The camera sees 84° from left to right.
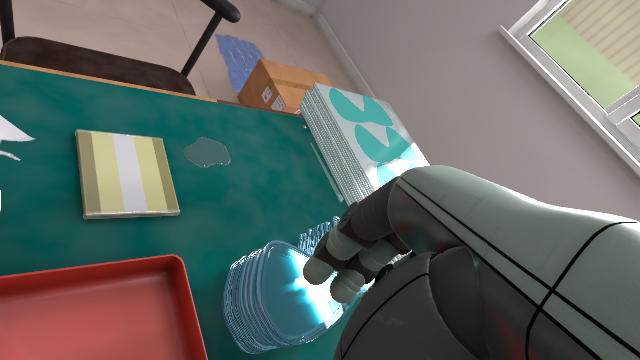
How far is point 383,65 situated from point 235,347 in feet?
8.512

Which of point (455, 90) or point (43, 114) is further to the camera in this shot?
point (455, 90)

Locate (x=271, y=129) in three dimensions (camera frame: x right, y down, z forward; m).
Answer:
(-0.073, -0.076, 0.532)

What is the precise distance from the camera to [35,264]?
0.261 meters

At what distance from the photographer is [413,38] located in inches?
96.68

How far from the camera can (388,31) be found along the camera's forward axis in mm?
2610

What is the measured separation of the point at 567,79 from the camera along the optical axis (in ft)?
6.142

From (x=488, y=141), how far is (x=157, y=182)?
2089 mm

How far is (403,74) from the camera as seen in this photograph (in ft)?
8.237

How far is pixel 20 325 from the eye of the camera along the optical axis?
0.769 feet

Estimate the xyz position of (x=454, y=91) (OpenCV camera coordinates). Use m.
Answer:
(0.851, -0.560, 2.235)

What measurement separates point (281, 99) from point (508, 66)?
1.344 metres

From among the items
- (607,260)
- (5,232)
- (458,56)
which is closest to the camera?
(607,260)

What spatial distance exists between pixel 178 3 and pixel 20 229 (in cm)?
214.9

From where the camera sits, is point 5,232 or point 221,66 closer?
point 5,232

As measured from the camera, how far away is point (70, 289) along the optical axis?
262 mm

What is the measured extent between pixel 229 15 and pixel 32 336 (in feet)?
2.613

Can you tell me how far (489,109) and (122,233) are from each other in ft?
7.117

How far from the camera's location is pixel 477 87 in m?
2.131

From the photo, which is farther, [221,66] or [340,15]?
[340,15]

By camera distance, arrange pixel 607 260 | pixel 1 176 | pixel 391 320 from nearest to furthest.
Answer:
1. pixel 607 260
2. pixel 391 320
3. pixel 1 176

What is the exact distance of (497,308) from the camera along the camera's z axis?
72 millimetres

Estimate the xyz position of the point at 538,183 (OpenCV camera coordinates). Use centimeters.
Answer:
(116.8, 1.9, 188.9)
